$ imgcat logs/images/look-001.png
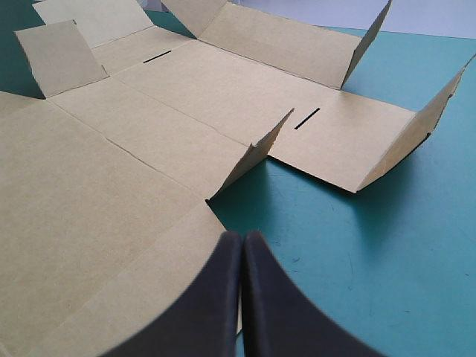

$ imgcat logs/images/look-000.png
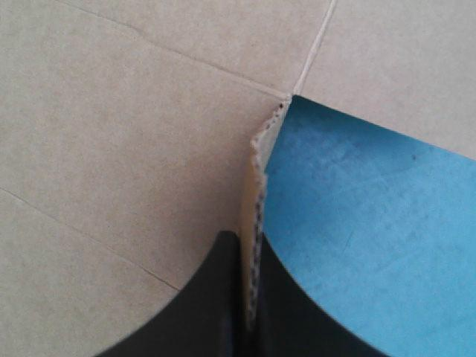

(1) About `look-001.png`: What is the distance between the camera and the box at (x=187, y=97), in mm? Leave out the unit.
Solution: 499
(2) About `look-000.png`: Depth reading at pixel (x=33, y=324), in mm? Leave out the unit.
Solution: 215
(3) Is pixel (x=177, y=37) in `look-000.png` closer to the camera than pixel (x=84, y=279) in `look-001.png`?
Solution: Yes
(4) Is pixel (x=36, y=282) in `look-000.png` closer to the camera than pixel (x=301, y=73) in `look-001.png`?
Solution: Yes
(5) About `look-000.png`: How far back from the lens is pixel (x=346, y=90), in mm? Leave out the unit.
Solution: 173
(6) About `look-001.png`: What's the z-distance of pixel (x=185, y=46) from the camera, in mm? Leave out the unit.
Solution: 620
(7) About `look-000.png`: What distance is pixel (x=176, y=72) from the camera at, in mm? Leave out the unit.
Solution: 195
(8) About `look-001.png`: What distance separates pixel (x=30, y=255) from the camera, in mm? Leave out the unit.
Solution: 302
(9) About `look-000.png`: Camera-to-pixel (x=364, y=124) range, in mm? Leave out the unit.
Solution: 199
